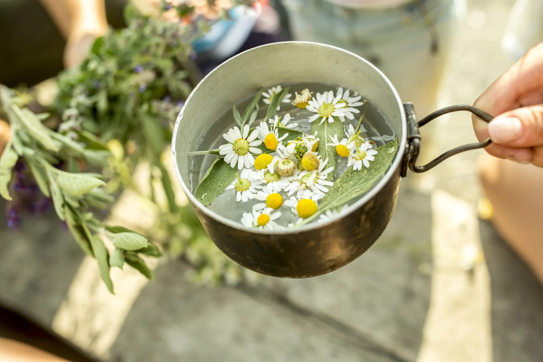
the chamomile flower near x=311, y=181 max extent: 30 millimetres
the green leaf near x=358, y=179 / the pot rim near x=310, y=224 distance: 51 millimetres
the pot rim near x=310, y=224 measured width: 114 millimetres
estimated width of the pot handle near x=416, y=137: 35 millimetres
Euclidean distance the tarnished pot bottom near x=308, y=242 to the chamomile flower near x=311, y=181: 49 millimetres
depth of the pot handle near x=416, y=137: 294 millimetres
